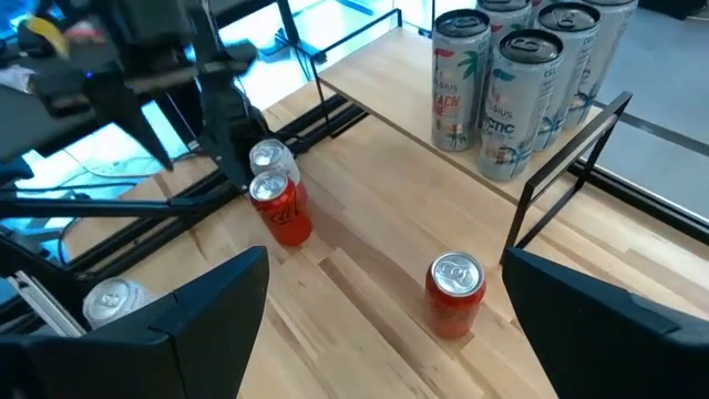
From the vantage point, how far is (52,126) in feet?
2.605

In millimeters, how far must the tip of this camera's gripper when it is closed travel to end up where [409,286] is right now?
419

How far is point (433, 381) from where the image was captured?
0.431 meters

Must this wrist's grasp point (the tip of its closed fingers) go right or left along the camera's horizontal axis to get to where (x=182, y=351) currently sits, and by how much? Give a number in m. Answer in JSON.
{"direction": "left", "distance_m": 0.041}

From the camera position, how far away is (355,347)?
46.9cm

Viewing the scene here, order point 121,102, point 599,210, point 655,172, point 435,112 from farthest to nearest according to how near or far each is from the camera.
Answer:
point 655,172 → point 599,210 → point 435,112 → point 121,102

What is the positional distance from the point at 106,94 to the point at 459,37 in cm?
31.4

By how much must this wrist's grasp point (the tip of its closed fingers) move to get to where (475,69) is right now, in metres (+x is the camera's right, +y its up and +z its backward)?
(0.106, 0.151, -0.255)

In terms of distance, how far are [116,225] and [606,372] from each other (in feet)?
2.532

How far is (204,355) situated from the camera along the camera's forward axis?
0.068 meters

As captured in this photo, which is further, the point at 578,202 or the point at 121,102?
the point at 578,202

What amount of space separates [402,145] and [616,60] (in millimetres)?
2093

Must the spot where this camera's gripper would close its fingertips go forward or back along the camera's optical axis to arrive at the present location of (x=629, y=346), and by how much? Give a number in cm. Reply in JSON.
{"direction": "back", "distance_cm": 4.5}

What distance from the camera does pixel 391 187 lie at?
24.68 inches

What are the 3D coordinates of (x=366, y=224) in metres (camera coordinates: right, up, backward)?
(0.008, -0.042, -0.586)

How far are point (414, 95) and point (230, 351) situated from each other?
50.8cm

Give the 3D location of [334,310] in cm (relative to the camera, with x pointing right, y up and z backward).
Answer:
(-3.9, -15.8, -50.4)

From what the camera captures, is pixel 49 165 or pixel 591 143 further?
pixel 49 165

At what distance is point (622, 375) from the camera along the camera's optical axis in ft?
0.217

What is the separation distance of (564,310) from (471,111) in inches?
14.08

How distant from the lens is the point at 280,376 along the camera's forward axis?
458mm

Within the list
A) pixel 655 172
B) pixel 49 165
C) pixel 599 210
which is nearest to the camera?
pixel 599 210

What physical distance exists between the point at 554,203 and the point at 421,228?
0.696ft

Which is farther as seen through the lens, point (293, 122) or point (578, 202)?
point (293, 122)

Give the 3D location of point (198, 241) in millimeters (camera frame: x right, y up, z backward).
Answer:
(-279, -72, -612)

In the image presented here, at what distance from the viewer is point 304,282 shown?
1.763 feet

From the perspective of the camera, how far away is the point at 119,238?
622 mm
